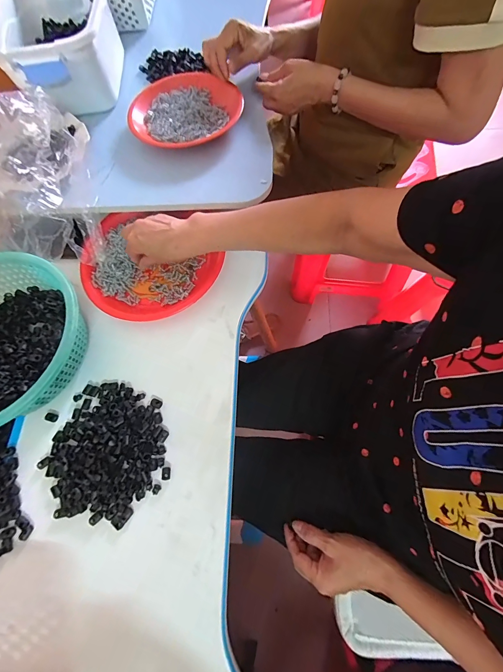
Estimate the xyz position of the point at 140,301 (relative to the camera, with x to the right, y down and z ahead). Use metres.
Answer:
(-0.175, -0.060, 0.497)

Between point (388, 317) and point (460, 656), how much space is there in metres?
0.844

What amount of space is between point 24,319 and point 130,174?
288 millimetres

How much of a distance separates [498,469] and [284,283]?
969 mm

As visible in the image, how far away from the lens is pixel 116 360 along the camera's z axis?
1.572 ft

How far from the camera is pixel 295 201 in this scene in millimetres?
365

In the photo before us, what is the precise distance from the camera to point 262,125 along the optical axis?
52.3 cm

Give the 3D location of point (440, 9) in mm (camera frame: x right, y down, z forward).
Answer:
(338, -584, 487)

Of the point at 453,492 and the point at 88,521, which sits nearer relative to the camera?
the point at 453,492

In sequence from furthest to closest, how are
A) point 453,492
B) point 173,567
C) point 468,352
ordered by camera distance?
point 173,567, point 453,492, point 468,352

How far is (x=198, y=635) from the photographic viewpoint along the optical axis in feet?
1.225

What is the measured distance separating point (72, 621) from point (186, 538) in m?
0.150

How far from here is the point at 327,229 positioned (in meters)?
0.356

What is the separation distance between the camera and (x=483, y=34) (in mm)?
328

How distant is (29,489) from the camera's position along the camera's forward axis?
0.431 meters

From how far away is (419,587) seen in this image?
0.385 meters

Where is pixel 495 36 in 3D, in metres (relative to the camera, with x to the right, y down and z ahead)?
(0.295, -0.363, 0.331)

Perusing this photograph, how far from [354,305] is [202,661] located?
1.001 metres

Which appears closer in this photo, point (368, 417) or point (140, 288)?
point (368, 417)

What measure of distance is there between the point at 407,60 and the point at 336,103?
0.112m

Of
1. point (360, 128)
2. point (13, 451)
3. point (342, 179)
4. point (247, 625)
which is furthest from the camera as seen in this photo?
point (247, 625)

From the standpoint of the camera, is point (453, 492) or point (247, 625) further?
point (247, 625)

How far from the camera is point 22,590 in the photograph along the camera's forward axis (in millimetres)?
407
